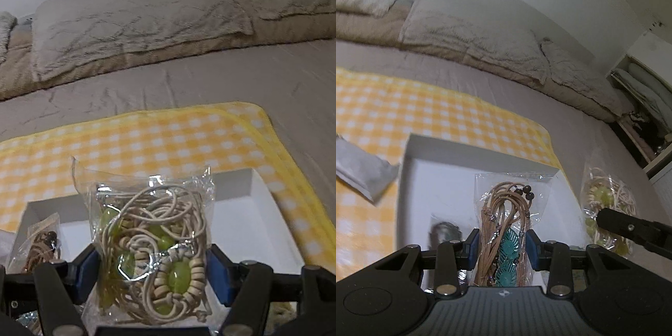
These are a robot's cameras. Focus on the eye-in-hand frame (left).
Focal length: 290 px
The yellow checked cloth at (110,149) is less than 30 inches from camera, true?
Yes.
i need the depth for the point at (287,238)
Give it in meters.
0.286
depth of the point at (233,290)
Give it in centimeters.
9.3
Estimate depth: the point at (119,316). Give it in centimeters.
11.2
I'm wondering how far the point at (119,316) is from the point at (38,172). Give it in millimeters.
448
